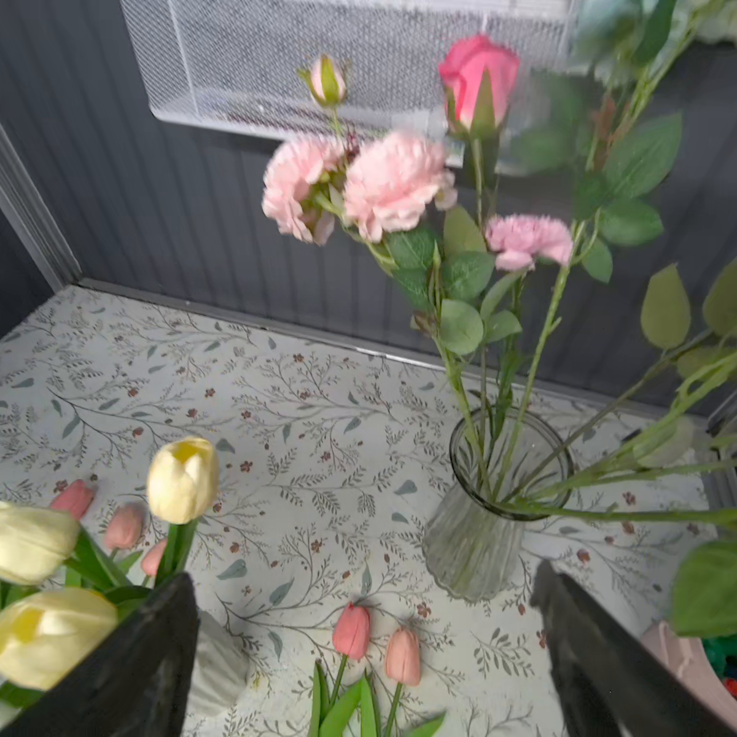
Operator: From the end effector's own viewpoint, up or down to point at the white vase at (219, 664)?
Robot: down
Operator: How far does the camera sit from the white vase at (219, 664)? Answer in centimeters. Just the number.
Robot: 36.8
Operator: I'm aiming for the white vase at (219, 664): left or right from here?
Robot: left
